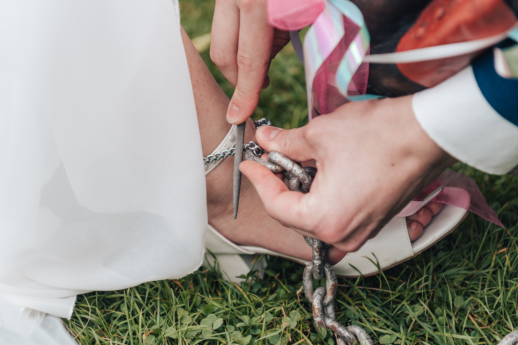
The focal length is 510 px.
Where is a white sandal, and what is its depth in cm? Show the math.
Location: (352, 262)
Edge pixels: (207, 243), (465, 215)
Apparent span = sqrt((465 - 207)**2 + (243 - 215)**2) = 260 px
Actual span ~ 23.0 cm
Depth = focal length * actual span / apparent span = 510 * 23.0 / 260 = 45.1 cm
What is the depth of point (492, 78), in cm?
30.4
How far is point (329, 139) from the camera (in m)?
0.35
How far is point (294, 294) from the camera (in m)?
0.46
